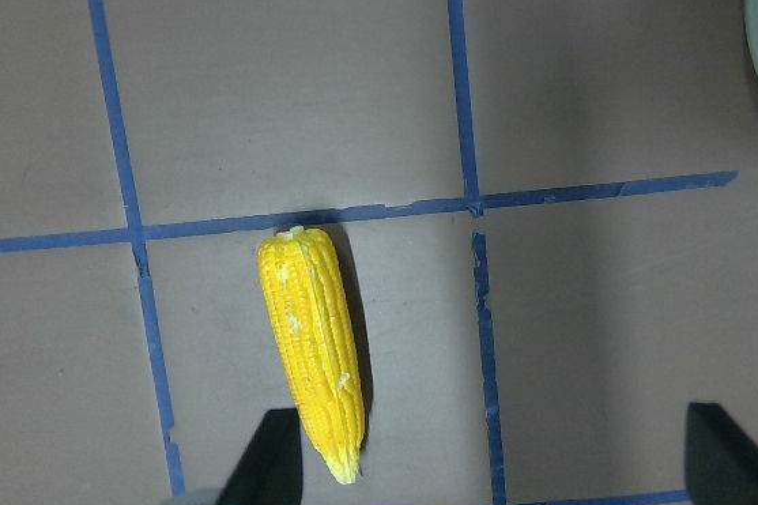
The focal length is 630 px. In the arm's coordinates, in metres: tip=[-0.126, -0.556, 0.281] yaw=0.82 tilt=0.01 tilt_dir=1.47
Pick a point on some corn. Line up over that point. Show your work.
Corn: at (301, 279)
Spot straight below the gripper: (455, 232)
Gap right in the image ≈ -0.100 m
Gap up in the image ≈ -0.020 m
Image right, in the arm's axes = (cos(yaw), sin(yaw)) = (cos(0.82), sin(0.82)) = (0.682, 0.731)
Image up, in the arm's axes = (-sin(yaw), cos(yaw)) = (-0.731, 0.682)
Move = gap right · image right + gap up · image up = -0.100 · (0.682, 0.731) + (-0.020) · (-0.731, 0.682) = (-0.054, -0.087) m
Target = tip + move = (-0.126, -0.556) + (-0.054, -0.087) = (-0.180, -0.643) m
Distance to move = √((-0.054)² + (-0.087)²) = 0.102 m
Lined up to begin with (within 0.02 m)? 0.102 ≥ 0.02, so no
